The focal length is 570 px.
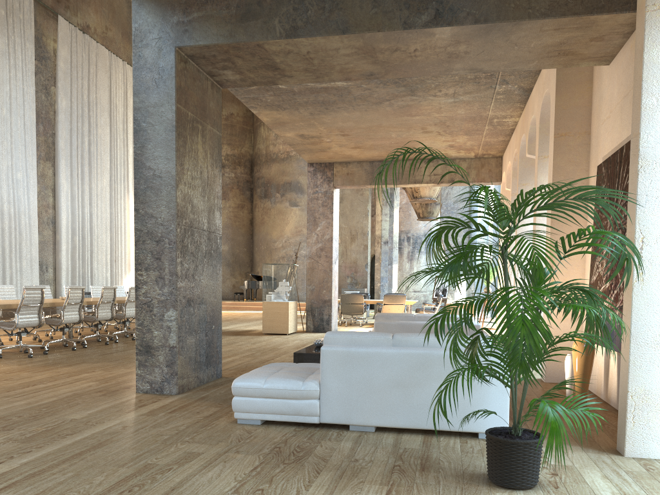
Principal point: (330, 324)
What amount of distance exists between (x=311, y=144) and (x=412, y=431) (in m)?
8.27

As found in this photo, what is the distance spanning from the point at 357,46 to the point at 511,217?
3182 mm

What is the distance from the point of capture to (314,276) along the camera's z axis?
13.0 m

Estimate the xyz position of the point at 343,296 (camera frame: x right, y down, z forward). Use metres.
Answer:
(0.35, -0.72, 14.97)

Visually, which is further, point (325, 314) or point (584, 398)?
point (325, 314)

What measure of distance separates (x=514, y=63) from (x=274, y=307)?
7.68 meters

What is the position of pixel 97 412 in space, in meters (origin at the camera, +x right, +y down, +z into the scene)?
(-1.92, 0.73, 4.67)

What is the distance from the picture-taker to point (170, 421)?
14.4 ft

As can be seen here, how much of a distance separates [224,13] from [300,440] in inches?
154

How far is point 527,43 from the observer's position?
5081mm

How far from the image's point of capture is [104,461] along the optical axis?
340 cm

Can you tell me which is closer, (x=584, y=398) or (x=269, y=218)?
(x=584, y=398)

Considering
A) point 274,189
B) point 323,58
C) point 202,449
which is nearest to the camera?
point 202,449

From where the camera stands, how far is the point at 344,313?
15195mm

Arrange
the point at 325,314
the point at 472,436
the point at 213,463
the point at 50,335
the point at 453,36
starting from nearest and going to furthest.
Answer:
1. the point at 213,463
2. the point at 472,436
3. the point at 453,36
4. the point at 50,335
5. the point at 325,314

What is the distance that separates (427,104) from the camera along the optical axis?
28.3 feet

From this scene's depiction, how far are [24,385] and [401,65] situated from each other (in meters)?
5.05

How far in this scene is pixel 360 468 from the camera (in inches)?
131

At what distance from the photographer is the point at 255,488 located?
9.76ft

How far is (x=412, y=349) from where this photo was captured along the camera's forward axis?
408 cm

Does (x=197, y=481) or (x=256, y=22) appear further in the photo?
(x=256, y=22)

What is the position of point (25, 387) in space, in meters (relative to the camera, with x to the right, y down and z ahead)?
(-3.11, 0.64, 5.79)

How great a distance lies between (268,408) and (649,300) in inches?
106
